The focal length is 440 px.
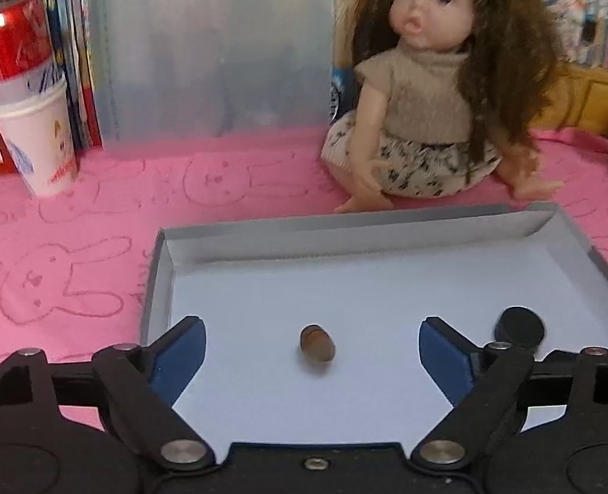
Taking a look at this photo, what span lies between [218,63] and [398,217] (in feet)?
0.734

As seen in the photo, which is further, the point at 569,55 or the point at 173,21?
the point at 569,55

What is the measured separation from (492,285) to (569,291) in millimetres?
64

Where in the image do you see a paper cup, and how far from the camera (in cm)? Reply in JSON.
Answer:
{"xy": [36, 141], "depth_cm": 31.5}

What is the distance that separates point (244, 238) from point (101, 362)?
201mm

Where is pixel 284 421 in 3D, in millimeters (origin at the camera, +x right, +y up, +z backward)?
(-11, -90, -216)

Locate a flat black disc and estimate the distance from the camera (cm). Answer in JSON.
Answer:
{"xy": [520, 327], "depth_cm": 24.8}

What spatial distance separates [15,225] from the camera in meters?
0.322

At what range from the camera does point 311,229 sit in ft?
0.951

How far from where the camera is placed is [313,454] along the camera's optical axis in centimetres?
6.2

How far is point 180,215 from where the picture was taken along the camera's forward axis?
0.342m

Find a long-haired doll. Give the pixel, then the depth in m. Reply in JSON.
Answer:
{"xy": [435, 81], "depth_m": 0.322}

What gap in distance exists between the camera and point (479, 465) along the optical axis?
0.058 meters

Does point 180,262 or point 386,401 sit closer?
point 386,401

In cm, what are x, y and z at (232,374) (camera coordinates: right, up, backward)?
(-4.0, -7.1, -23.4)

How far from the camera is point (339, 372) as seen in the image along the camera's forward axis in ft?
0.781

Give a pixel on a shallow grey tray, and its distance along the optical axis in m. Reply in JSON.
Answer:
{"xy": [352, 232], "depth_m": 0.296}

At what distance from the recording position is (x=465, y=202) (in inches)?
14.25

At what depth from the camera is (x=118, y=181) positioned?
370 mm

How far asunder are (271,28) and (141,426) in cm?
37.6
